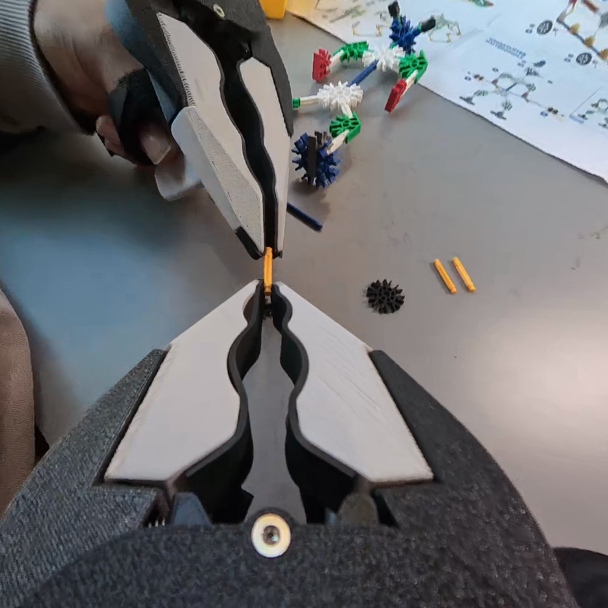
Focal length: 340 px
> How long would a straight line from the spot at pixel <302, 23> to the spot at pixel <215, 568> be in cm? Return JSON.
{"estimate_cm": 48.2}
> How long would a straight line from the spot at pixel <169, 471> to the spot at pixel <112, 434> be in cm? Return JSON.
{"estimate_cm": 1.7}
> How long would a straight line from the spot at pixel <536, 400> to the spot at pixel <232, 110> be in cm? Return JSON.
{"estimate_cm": 22.3}
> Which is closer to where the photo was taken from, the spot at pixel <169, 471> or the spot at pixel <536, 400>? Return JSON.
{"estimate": "spot at pixel <169, 471>"}
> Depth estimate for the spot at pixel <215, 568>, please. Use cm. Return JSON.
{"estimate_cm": 4.5}
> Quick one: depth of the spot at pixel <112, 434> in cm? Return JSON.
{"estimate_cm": 6.6}
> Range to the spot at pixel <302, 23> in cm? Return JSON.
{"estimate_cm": 38.4}
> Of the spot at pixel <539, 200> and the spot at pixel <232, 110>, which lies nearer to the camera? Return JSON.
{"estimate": "spot at pixel <232, 110>"}
